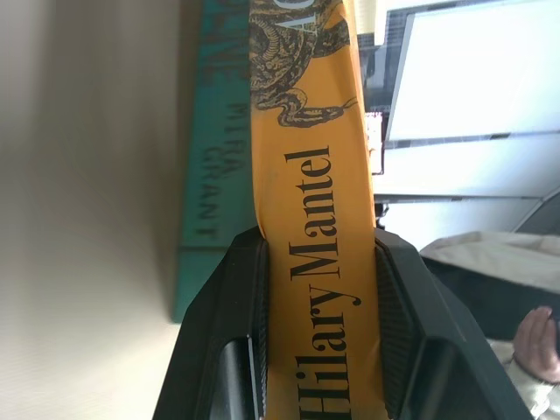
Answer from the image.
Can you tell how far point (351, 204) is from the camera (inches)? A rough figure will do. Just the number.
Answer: 3
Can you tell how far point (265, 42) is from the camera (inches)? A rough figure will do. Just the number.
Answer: 4
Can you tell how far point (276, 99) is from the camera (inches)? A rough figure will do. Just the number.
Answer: 3
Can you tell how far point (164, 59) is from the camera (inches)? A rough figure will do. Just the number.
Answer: 6
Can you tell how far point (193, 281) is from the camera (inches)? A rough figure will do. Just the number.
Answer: 5
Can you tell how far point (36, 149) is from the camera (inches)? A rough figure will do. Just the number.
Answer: 3
